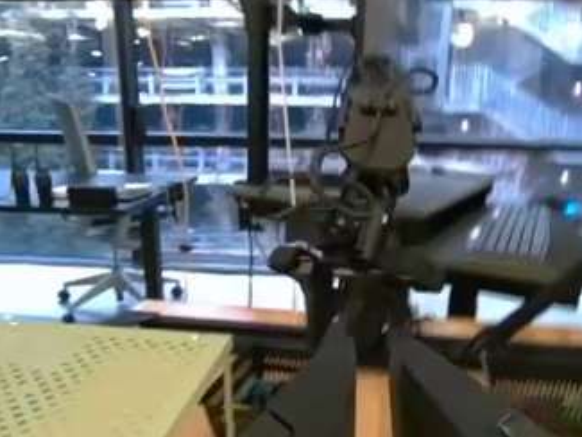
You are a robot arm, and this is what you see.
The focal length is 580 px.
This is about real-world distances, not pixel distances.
Measured point to point, pixel (498, 43) and pixel (199, 110) are 5.8 ft apart.
From the camera's viewpoint, the farther of pixel (56, 377) and pixel (328, 409) is pixel (56, 377).
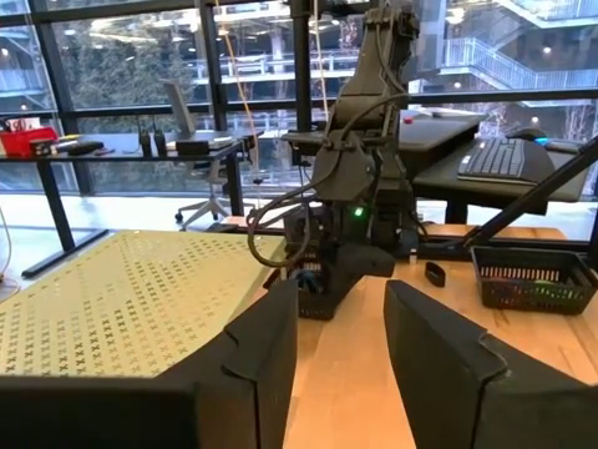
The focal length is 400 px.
Measured point to point, pixel (464, 241) and pixel (422, 91) are 9.1 ft apart.
From the camera's viewpoint, the farther of pixel (25, 272) and pixel (464, 241) is pixel (25, 272).
